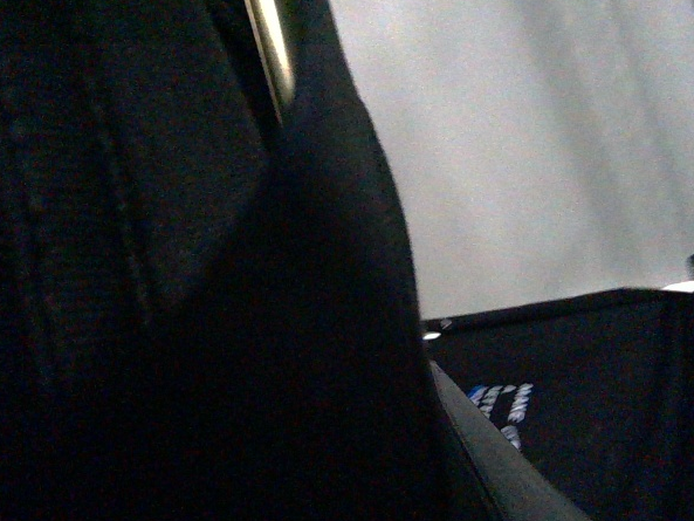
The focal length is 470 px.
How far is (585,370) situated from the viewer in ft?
1.554

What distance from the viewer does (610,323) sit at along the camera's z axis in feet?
1.573

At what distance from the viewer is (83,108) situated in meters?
0.067

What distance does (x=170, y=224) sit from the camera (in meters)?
0.070

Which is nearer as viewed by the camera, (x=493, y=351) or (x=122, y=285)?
(x=122, y=285)

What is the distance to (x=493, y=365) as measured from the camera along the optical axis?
54.7 centimetres

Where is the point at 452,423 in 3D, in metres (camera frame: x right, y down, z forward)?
(0.017, 0.026, 0.075)

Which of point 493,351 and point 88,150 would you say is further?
point 493,351

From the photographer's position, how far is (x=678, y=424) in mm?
383

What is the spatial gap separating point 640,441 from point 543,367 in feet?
0.414

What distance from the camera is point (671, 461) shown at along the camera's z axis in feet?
1.207

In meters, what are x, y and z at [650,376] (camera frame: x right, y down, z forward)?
(0.278, 0.106, 0.426)

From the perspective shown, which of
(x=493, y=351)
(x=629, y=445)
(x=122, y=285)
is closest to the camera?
(x=122, y=285)

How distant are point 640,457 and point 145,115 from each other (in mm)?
457

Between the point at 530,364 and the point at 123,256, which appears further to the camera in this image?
the point at 530,364

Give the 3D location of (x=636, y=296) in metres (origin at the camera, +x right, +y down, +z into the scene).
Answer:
(0.294, 0.037, 0.475)

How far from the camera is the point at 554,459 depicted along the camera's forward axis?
429mm

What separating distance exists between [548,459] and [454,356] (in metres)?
0.172

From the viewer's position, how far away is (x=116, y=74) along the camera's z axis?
2.75 inches

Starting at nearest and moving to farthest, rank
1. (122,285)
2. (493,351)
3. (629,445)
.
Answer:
1. (122,285)
2. (629,445)
3. (493,351)

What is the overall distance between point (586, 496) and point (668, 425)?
91 mm

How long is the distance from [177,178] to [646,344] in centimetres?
49.6
